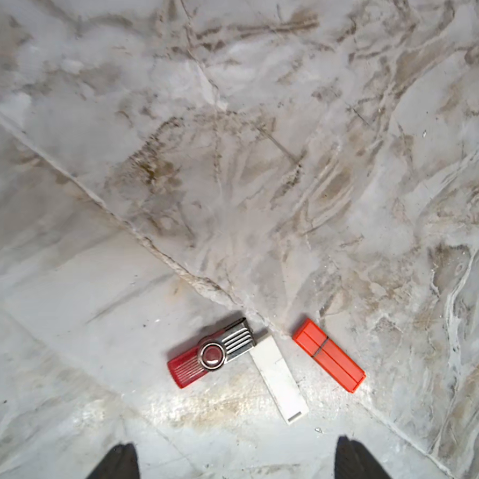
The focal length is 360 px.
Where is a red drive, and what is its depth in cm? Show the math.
Location: (311, 338)
Endpoints: (300, 327), (358, 384)
Size in pixels = √((358 - 300)² + (384 - 327)²) = 81 px
Physical size ≈ 5.5 cm
Distance = focal length × physical size / size in pixels = 360 × 5.5 / 81 = 24.4 cm
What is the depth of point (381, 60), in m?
0.24
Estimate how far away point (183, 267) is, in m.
0.22
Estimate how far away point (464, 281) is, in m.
0.26
